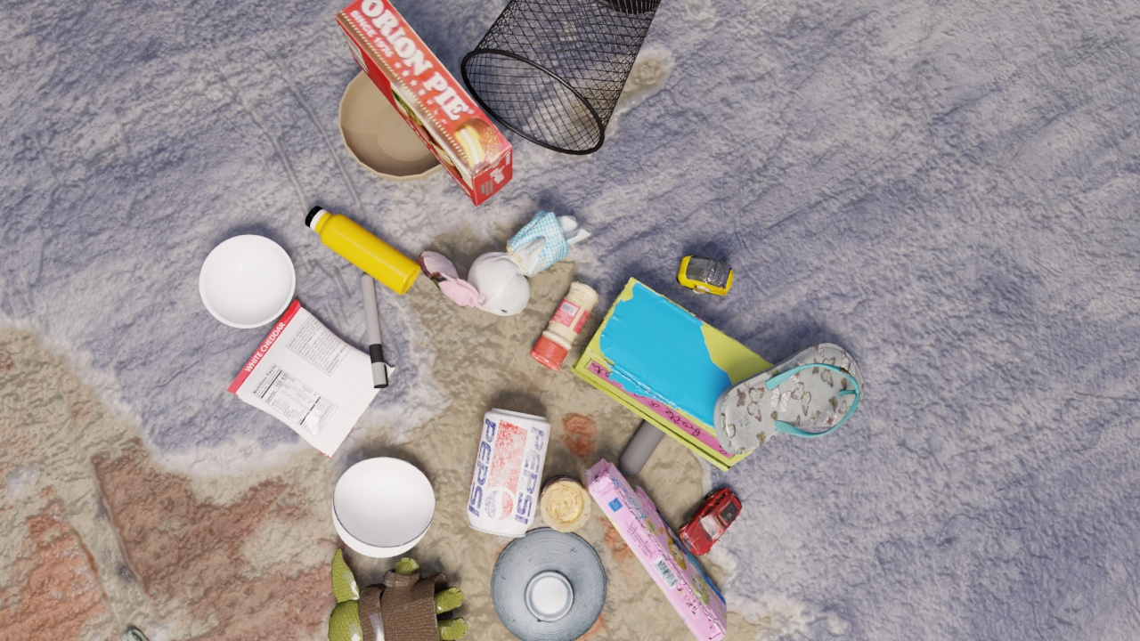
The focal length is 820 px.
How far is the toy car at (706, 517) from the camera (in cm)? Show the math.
Edge pixels: (734, 493), (687, 549)
Physical span ≈ 8.5 cm
Span in pixels = √((734 - 687)² + (549 - 493)²) = 73 px
Depth = focal length × physical span / span in pixels = 820 × 8.5 / 73 = 95.5 cm
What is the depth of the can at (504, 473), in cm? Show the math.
Edge pixels: (519, 412), (496, 535)
Physical span ≈ 14.4 cm
Span in pixels = √((519 - 496)² + (535 - 412)²) = 125 px
Depth = focal length × physical span / span in pixels = 820 × 14.4 / 125 = 94.5 cm
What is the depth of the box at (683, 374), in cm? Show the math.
Edge pixels: (582, 353), (745, 457)
Physical span ≈ 22.4 cm
Span in pixels = √((745 - 582)² + (457 - 353)²) = 193 px
Depth = focal length × physical span / span in pixels = 820 × 22.4 / 193 = 95.2 cm
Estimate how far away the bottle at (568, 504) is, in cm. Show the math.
Edge pixels: (565, 476), (565, 532)
Physical span ≈ 6.4 cm
Span in pixels = 532 - 476 = 56 px
Depth = focal length × physical span / span in pixels = 820 × 6.4 / 56 = 93.7 cm
